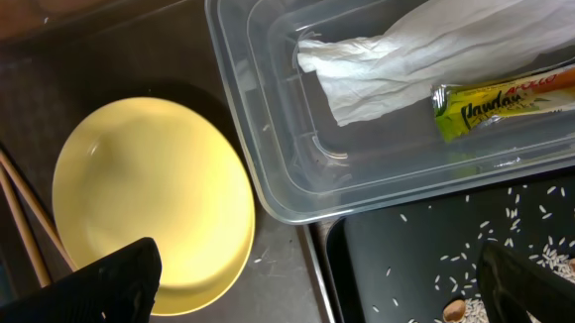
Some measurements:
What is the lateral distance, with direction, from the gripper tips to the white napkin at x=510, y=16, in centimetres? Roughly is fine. Right by 13 centimetres.
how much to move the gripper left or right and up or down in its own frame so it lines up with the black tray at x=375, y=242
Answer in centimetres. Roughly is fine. Right by 5 centimetres / down by 11 centimetres.
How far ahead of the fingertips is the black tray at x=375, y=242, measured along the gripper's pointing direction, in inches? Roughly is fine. 5 inches.
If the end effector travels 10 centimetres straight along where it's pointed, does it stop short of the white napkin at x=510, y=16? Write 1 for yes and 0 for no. 1
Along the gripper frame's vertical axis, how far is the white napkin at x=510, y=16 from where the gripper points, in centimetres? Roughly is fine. Up by 6 centimetres.
